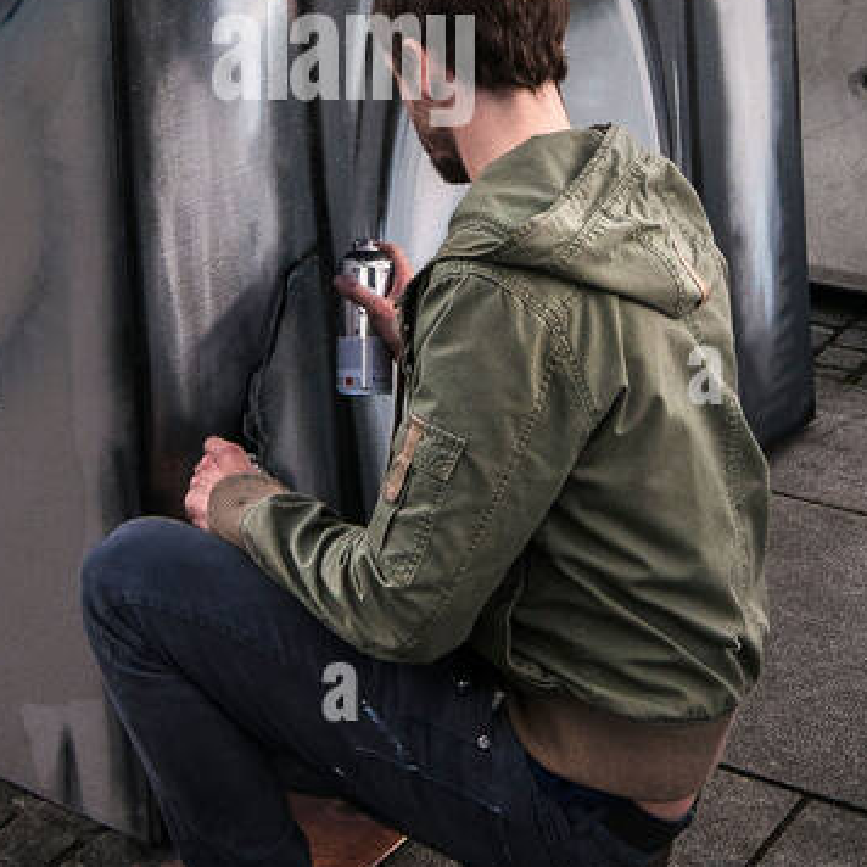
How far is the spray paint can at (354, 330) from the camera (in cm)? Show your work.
Endpoints: (364, 240), (364, 399)
True span ~ 22.6 cm
Apparent span = 399 - 240 = 159 px
Focal length ~ 2160 px
Distance from the camera = focal length * true span / apparent span = 2160 * 22.6 / 159 = 307.0 cm
